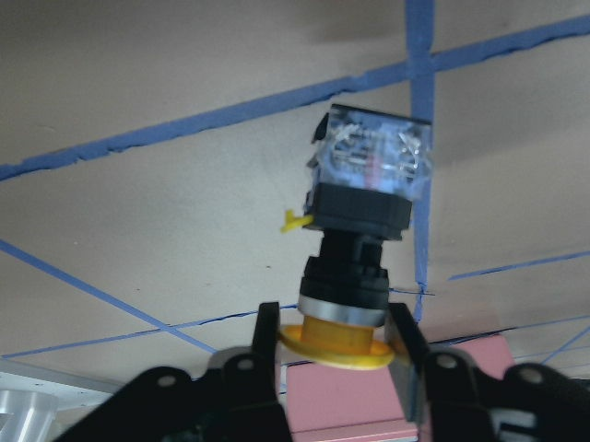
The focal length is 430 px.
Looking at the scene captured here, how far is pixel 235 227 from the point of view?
0.26 meters

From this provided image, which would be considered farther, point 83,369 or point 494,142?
point 83,369

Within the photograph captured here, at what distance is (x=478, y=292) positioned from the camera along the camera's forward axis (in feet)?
1.34

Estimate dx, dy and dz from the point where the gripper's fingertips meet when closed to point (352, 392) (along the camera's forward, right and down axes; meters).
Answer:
(0.406, 0.054, 0.189)

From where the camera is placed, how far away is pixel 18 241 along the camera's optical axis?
24.4cm

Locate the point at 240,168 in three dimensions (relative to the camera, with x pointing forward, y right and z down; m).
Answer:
(0.207, -0.030, -0.024)

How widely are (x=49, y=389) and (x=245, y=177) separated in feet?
1.56

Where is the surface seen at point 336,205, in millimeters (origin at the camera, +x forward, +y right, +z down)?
(126, 10, -4)

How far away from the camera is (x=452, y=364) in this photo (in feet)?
0.35

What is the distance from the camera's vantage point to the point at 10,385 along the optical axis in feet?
1.59

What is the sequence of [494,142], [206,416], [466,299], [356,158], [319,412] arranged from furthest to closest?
[319,412] > [466,299] > [494,142] > [356,158] > [206,416]

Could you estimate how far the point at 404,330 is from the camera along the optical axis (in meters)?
0.13

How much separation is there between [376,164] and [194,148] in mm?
97

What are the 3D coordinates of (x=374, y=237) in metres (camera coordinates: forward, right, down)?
(0.130, 0.022, 0.005)

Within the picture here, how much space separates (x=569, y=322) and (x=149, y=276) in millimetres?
522

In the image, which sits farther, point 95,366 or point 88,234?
point 95,366

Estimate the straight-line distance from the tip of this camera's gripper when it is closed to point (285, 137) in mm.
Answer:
84

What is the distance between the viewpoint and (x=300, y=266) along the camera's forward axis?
31.4 centimetres

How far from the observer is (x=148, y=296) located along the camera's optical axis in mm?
335

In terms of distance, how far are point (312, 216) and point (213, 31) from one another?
0.07 metres

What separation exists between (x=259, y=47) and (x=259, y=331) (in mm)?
95

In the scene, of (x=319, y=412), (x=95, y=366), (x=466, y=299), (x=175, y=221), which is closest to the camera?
(x=175, y=221)

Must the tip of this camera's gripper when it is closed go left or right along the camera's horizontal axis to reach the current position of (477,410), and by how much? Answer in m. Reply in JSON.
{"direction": "right", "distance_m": 0.023}

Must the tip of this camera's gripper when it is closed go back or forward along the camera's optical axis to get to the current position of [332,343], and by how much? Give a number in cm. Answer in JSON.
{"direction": "back", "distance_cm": 3.0}

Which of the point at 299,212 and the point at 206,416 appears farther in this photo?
the point at 299,212

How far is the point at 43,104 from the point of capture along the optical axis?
16.2 cm

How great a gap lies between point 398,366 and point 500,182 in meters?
0.15
